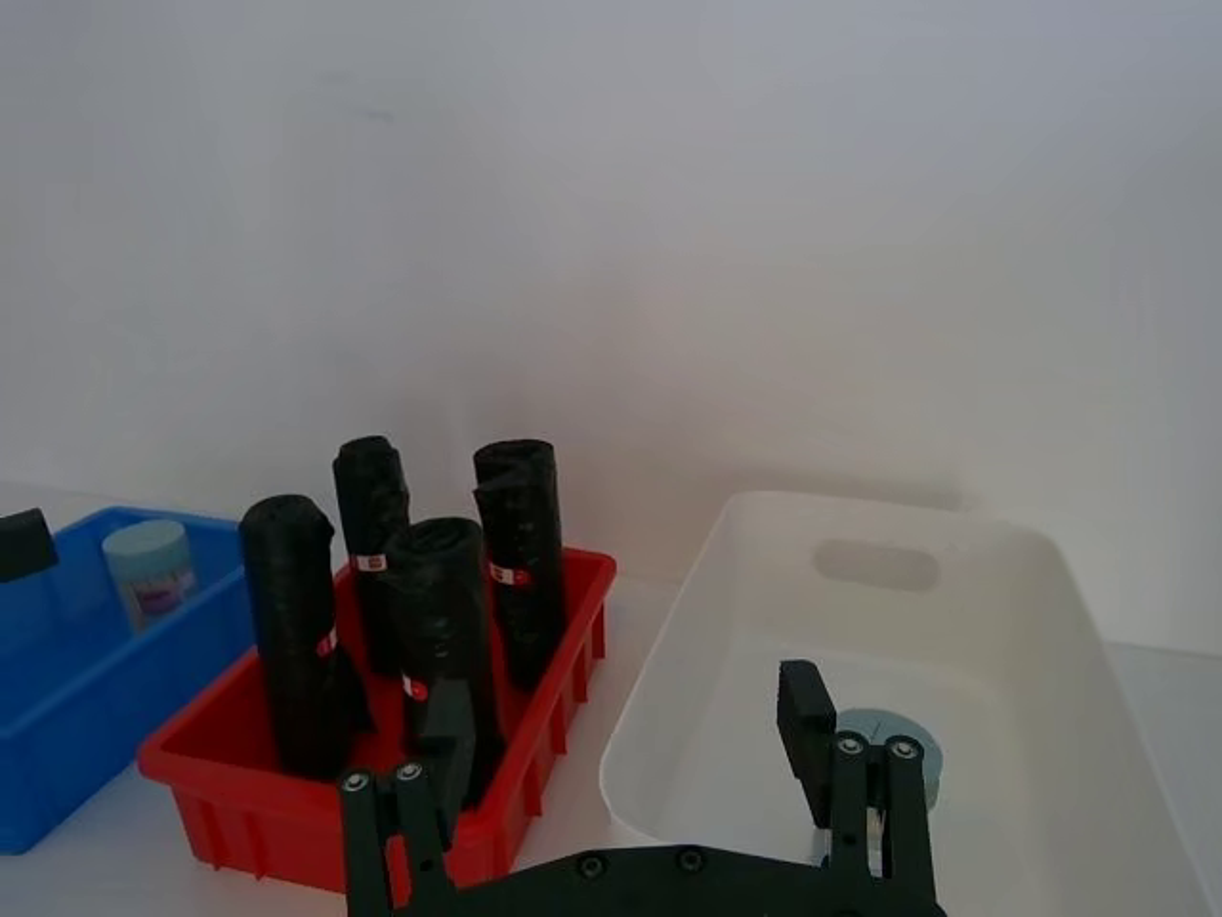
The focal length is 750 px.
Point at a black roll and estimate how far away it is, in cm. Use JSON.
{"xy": [312, 682], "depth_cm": 38.3}
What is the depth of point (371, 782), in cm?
13.5
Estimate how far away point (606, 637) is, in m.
0.549
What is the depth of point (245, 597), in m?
0.499
